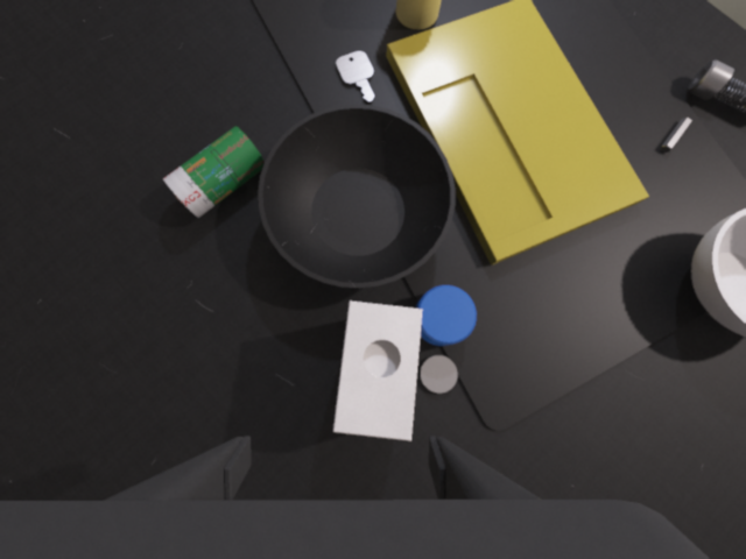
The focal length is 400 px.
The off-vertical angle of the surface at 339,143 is 40 degrees.
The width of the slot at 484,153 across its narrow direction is 45 mm.
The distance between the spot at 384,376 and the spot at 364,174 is 157 mm.
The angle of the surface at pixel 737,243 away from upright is 49 degrees.
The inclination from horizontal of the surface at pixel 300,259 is 60 degrees.
